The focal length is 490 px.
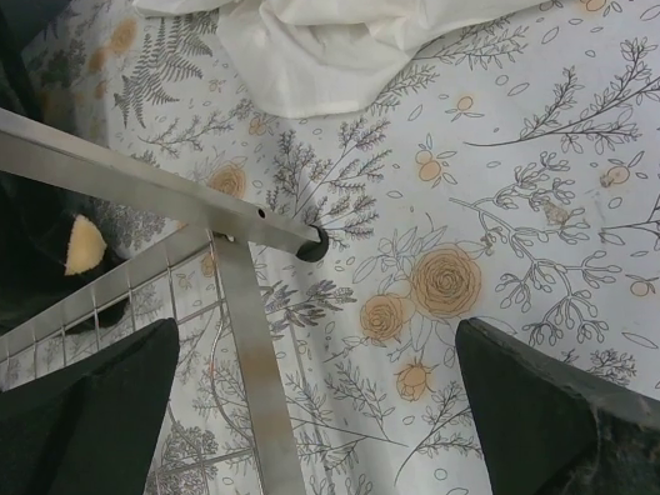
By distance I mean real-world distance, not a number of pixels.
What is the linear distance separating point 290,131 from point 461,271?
159mm

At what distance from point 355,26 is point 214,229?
0.541ft

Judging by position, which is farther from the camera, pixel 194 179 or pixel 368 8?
pixel 194 179

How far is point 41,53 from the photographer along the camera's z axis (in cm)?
57.0

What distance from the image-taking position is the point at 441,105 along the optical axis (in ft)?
0.949

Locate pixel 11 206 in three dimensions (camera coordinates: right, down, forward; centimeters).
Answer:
(-23.8, -3.0, 36.0)

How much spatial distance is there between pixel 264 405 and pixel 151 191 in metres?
0.110

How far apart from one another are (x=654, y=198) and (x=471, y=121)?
0.325ft

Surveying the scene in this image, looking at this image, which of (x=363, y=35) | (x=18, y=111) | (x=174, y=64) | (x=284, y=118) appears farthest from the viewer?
(x=174, y=64)

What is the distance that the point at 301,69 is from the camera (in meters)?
0.330

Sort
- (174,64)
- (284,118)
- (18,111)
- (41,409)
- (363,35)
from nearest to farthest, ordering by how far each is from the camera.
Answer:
(41,409) → (363,35) → (284,118) → (18,111) → (174,64)

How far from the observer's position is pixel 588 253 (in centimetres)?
23.4

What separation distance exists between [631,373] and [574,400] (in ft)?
0.530

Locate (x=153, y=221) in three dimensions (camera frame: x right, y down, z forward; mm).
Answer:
(-146, -21, 403)

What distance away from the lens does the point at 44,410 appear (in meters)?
0.079

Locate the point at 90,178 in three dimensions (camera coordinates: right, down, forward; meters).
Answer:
(-0.090, -0.026, 0.183)

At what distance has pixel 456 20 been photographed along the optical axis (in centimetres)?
26.3

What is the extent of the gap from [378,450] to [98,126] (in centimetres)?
40.1

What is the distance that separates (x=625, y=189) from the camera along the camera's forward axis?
0.760 ft

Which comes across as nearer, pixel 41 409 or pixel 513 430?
pixel 41 409

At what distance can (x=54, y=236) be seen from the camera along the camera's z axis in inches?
14.38

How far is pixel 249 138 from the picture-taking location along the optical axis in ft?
1.196

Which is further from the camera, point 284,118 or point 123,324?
point 123,324
